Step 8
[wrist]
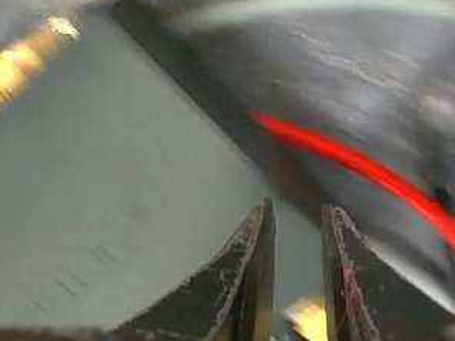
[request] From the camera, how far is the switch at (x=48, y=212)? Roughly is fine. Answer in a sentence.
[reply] The z-distance from the camera to the switch at (x=48, y=212) is 18 centimetres.
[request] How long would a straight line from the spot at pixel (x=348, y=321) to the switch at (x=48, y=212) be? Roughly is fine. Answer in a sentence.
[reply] Measured point to point, the spot at pixel (x=348, y=321) and the switch at (x=48, y=212) are 12 centimetres apart.
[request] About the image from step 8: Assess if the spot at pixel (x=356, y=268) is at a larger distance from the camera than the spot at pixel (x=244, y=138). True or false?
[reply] false
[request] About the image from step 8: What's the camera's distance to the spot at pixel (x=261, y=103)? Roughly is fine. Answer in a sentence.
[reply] The spot at pixel (x=261, y=103) lies at roughly 19 centimetres from the camera.
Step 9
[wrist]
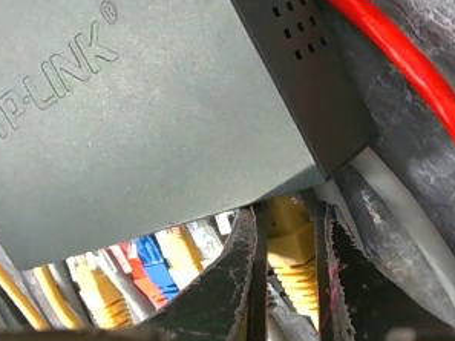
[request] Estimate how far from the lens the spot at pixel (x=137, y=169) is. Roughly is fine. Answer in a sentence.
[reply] The range from the camera to the spot at pixel (x=137, y=169) is 16 centimetres.
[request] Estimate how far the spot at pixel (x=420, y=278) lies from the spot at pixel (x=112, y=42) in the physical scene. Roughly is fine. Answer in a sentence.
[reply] The direct distance between the spot at pixel (x=112, y=42) and the spot at pixel (x=420, y=278) works out to 10 centimetres.
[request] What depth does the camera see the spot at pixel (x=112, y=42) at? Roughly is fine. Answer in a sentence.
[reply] From the viewpoint of this photo, the spot at pixel (x=112, y=42) is 14 centimetres away.
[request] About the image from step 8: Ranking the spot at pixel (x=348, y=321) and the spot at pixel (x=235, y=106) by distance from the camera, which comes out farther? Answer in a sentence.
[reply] Of the pair the spot at pixel (x=348, y=321) and the spot at pixel (x=235, y=106), the one farther out is the spot at pixel (x=235, y=106).
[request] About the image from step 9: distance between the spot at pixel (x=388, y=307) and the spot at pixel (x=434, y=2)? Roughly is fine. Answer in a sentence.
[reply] The estimated distance from the spot at pixel (x=434, y=2) to the spot at pixel (x=388, y=307) is 7 centimetres.
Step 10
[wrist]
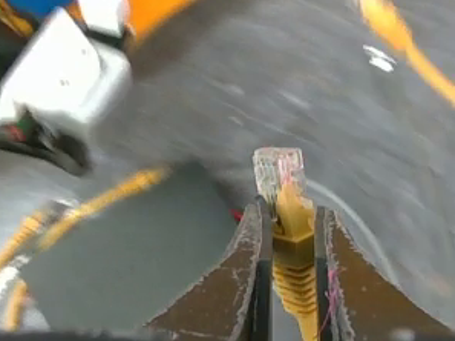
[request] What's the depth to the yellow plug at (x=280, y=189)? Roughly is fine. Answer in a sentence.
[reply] The camera sees the yellow plug at (x=280, y=189) at a depth of 14 centimetres.
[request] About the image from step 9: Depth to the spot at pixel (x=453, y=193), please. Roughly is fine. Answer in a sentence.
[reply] From the look of it, the spot at pixel (x=453, y=193) is 14 centimetres from the camera.
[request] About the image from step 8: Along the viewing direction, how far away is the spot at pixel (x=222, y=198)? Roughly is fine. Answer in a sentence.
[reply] In camera coordinates, the spot at pixel (x=222, y=198) has a depth of 17 centimetres.
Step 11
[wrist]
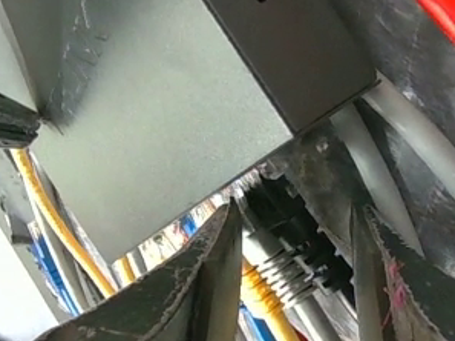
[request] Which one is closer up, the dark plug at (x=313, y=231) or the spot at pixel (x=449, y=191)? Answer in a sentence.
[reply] The nearer to the camera, of the dark plug at (x=313, y=231) and the spot at pixel (x=449, y=191), is the spot at pixel (x=449, y=191).
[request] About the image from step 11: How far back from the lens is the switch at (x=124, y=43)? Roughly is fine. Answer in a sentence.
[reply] Looking through the camera, the switch at (x=124, y=43) is about 14 centimetres away.
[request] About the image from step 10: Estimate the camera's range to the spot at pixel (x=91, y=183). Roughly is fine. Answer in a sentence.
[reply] The distance between the lens and the spot at pixel (x=91, y=183) is 53 centimetres.
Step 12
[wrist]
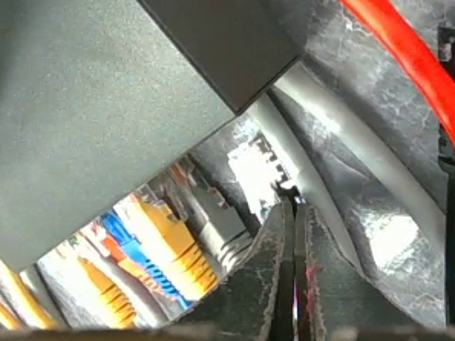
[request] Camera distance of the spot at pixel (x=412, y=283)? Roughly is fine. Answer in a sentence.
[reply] Along the camera's viewing axis, the spot at pixel (x=412, y=283) is 15 centimetres out.
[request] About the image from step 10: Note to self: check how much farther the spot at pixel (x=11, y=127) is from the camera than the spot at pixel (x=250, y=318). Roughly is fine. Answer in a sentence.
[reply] The difference in camera distance, the spot at pixel (x=11, y=127) minus the spot at pixel (x=250, y=318), is 27 centimetres.
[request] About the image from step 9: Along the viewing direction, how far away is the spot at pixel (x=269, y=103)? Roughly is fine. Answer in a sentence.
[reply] In camera coordinates, the spot at pixel (x=269, y=103) has a depth of 12 centimetres.
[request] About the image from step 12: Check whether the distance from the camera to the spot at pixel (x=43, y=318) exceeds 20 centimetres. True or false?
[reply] true
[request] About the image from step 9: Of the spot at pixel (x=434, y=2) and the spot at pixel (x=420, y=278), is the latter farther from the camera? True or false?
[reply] true
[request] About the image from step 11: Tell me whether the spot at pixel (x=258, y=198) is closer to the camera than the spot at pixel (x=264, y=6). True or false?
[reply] false
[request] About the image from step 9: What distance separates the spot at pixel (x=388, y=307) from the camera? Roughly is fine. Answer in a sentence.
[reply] The depth of the spot at pixel (x=388, y=307) is 8 centimetres.
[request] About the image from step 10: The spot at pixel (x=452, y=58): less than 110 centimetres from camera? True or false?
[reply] true
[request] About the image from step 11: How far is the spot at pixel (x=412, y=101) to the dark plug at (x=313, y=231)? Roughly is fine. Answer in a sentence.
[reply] The Euclidean distance from the spot at pixel (x=412, y=101) to the dark plug at (x=313, y=231) measures 5 centimetres.
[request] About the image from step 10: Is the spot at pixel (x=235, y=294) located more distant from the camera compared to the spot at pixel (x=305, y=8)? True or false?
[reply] false
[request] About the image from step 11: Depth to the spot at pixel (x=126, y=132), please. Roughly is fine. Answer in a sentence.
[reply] From the look of it, the spot at pixel (x=126, y=132) is 16 centimetres from the camera.
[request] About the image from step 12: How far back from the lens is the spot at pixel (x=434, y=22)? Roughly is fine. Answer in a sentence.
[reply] Seen from the camera, the spot at pixel (x=434, y=22) lies at a depth of 11 centimetres.
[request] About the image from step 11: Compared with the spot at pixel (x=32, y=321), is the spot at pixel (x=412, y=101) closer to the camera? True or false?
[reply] true
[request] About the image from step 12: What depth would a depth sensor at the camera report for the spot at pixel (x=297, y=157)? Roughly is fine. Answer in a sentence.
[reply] The spot at pixel (x=297, y=157) is at a depth of 15 centimetres.
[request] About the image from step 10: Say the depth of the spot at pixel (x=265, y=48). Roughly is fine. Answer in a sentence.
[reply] Relative to the camera, the spot at pixel (x=265, y=48) sits at a depth of 55 centimetres.
